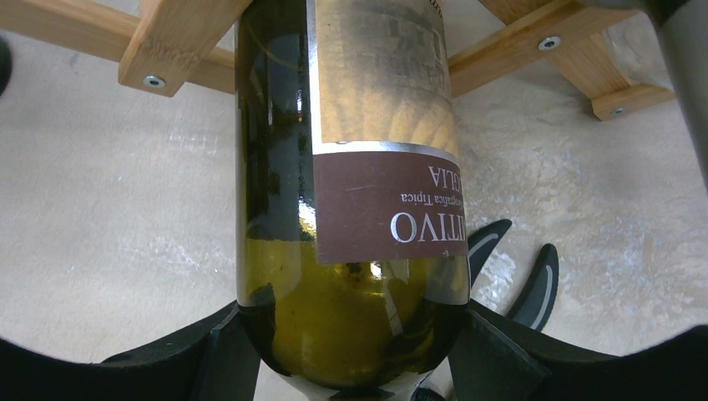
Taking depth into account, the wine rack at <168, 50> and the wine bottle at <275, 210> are 7.6 cm apart.
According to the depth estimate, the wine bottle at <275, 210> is 9.0 cm from the camera.
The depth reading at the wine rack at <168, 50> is 12.2 cm.
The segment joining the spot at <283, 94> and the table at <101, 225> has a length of 18.6 cm.
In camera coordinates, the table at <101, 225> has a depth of 21.4 cm.
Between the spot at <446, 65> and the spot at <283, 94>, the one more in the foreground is the spot at <283, 94>.
